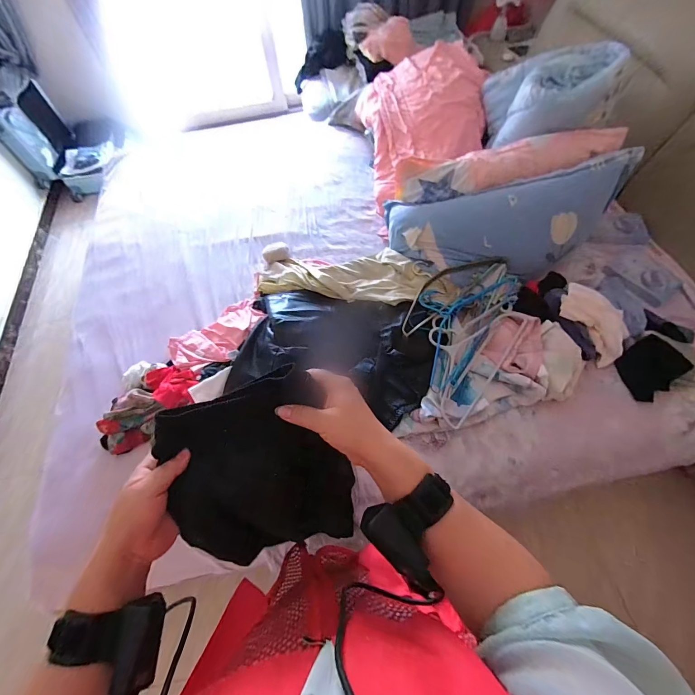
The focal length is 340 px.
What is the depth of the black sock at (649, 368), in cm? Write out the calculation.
Endpoints: (632, 397), (682, 352)
Real span ≈ 19.9 cm
Apparent span = sqrt((682 - 632)^2 + (397 - 352)^2) = 67 px
Depth = focal length * real span / apparent span = 340 * 19.9 / 67 = 101.0 cm
